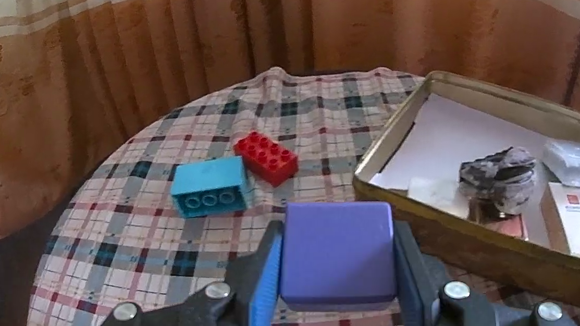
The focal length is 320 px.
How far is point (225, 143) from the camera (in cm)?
34.2
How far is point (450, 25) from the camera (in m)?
0.530
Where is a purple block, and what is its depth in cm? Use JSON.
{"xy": [338, 262], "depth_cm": 10.1}
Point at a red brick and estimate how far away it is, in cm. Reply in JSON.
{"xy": [266, 158], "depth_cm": 29.5}
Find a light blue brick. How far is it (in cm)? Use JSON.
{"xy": [210, 192], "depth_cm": 25.5}
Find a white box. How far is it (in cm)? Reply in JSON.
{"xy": [574, 217], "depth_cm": 19.4}
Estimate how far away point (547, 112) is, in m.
0.295
